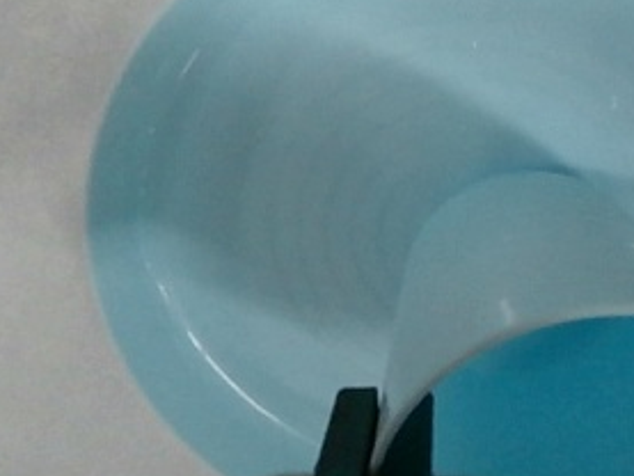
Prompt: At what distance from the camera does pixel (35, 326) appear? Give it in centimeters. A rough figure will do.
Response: Roughly 26 centimeters from the viewpoint.

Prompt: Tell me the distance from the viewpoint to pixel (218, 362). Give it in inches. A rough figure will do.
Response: The depth is 10 inches.

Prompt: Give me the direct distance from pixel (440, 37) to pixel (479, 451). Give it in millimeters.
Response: Close to 94 millimeters.

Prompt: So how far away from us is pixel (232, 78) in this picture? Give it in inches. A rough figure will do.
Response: I'd say 8 inches.

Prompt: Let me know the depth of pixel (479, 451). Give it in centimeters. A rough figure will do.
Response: Maybe 20 centimeters.

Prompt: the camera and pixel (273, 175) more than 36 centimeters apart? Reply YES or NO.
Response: NO.

